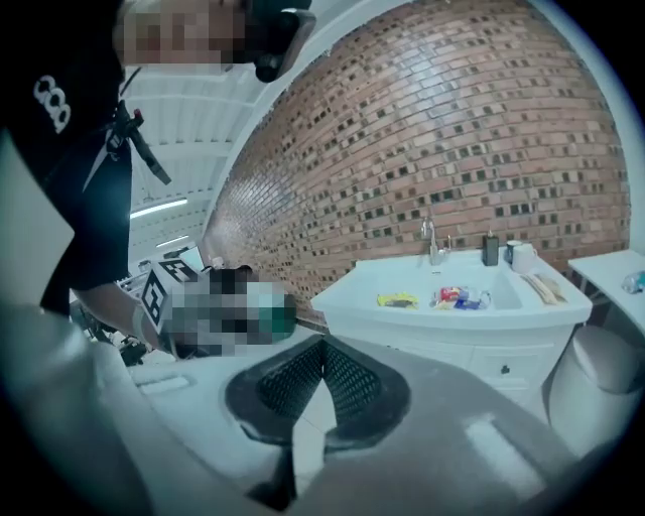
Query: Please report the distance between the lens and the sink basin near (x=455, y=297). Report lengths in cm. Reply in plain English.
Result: Relative to the camera, the sink basin near (x=455, y=297) sits at a depth of 55.0 centimetres.
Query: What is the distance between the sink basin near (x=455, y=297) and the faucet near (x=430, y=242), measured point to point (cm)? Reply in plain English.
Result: From the sink basin near (x=455, y=297) to the faucet near (x=430, y=242) it is 32.2 centimetres.
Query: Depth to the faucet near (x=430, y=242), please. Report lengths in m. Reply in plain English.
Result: Measured from the camera, the faucet near (x=430, y=242) is 0.733 metres away.
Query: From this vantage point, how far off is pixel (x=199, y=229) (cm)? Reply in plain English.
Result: Relative to the camera, pixel (x=199, y=229) sits at a depth of 391.9 centimetres.
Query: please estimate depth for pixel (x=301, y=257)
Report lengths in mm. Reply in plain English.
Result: Pixel (x=301, y=257) is at a depth of 1443 millimetres.
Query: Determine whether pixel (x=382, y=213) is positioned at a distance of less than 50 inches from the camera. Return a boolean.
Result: True
